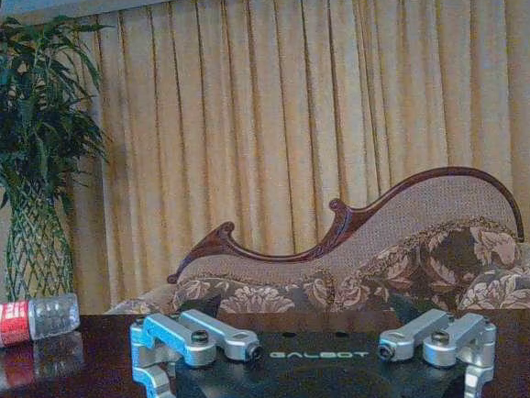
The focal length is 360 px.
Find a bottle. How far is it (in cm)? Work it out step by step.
Location: (39, 318)
Edges: (35, 299), (41, 338)
Size in pixels = √((41 - 35)² + (338 - 299)²) = 39 px
Real size ≈ 5.8 cm
Depth = focal length · real size / size in pixels = 360 · 5.8 / 39 = 53.5 cm
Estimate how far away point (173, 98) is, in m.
2.385
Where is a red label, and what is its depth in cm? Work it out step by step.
Location: (13, 312)
Edges: (14, 302), (14, 343)
Size in pixels = 343 - 302 = 41 px
Real size ≈ 5.8 cm
Depth = focal length · real size / size in pixels = 360 · 5.8 / 41 = 50.9 cm
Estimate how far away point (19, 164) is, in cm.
178.3
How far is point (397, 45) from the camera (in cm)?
214.5
